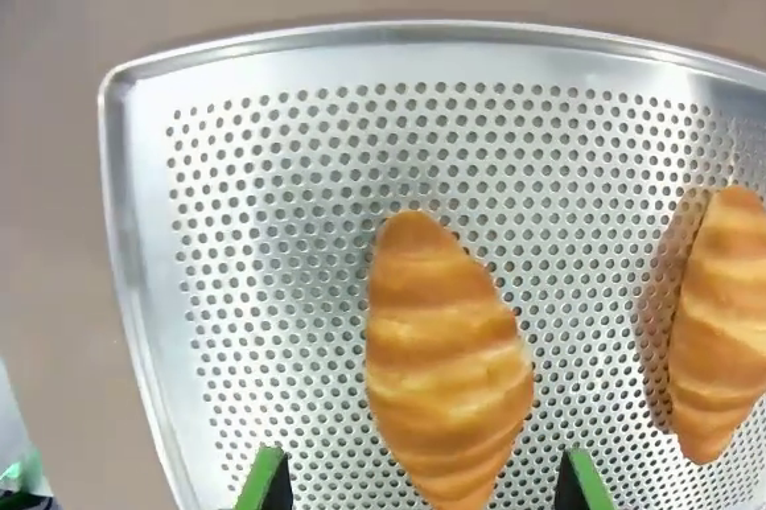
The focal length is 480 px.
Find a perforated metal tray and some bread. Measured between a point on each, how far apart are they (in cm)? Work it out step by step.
Perforated metal tray: pixel (262, 152), depth ≈ 18.1 cm
Bread: pixel (451, 379), depth ≈ 17.1 cm
Offset in the image plane ≈ 11.9 cm
Depth offset = 18.1 − 17.1 = 1.0 cm
Total distance = √(offset in the image plane² + depth offset²) = √(11.9² + 1.0²) = 11.9 cm
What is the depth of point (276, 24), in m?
0.165
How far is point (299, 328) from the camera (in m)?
0.208
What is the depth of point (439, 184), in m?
0.191
